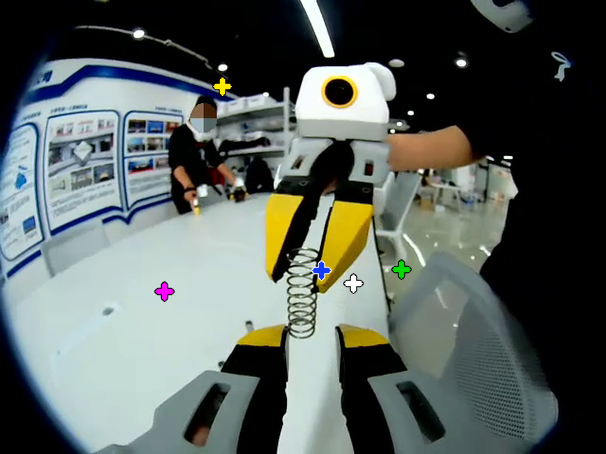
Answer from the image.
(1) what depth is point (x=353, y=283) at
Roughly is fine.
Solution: 46 cm
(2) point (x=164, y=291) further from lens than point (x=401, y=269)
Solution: No
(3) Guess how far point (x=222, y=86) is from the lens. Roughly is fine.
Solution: 259 cm
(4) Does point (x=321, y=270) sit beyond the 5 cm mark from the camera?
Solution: Yes
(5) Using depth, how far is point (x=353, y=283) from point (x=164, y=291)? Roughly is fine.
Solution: 48 cm
